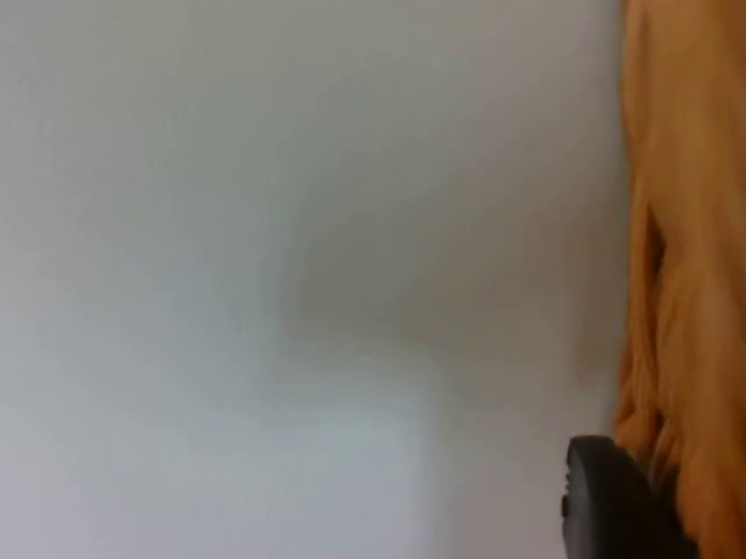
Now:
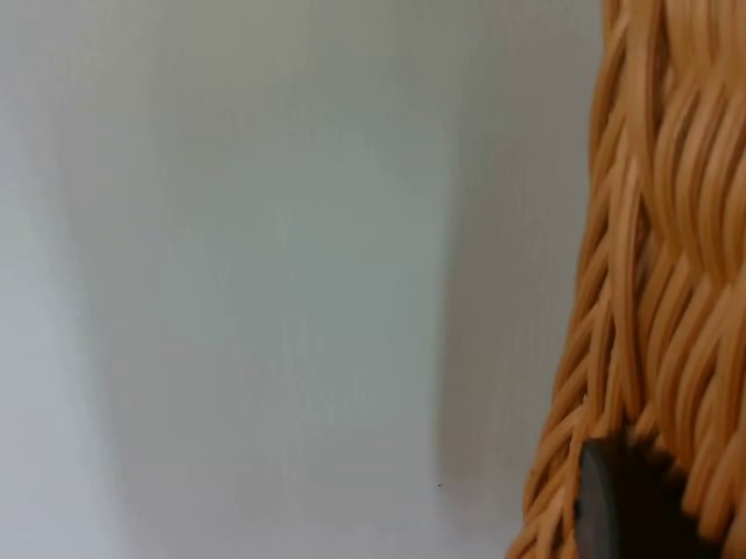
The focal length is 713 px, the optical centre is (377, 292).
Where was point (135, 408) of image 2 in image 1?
[14, 326]
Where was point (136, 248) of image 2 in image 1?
[110, 51]
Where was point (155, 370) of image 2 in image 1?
[69, 277]
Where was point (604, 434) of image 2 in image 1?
moved
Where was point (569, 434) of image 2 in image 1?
moved
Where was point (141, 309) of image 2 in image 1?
[82, 161]
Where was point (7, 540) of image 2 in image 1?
out of view
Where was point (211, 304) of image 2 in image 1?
[201, 205]
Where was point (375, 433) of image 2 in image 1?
[379, 524]
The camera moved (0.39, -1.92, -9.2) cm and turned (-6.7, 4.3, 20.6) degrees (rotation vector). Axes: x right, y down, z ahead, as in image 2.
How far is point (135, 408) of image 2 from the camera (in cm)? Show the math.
Match in image 1: (14, 326)
Lens distortion: small
With the camera's turn undone = (14, 326) rotated by (6.7, -4.3, -20.6) degrees = (-29, 383)
Shift in x = -29 - 135 = -164 px
Pixels from centre = -29 - 377 = -406 px
Depth = (focal length * move right - pixels from centre * move ahead) / shift = (713 * 0.39 - (-406) * (-9.2)) / (-164) = (278.07 - 3735.2) / (-164) = -3457.13 / (-164) = 21.1 cm
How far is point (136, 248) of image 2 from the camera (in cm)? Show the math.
Match in image 1: (110, 51)
Lens distortion: small
With the camera's turn undone = (110, 51) rotated by (6.7, -4.3, -20.6) degrees = (-54, 75)
Shift in x = -54 - 136 = -190 px
Pixels from centre = -54 - 377 = -431 px
Depth = (focal length * move right - pixels from centre * move ahead) / shift = (713 * 0.39 - (-431) * (-9.2)) / (-190) = (278.07 - 3965.2) / (-190) = -3687.13 / (-190) = 19.4 cm
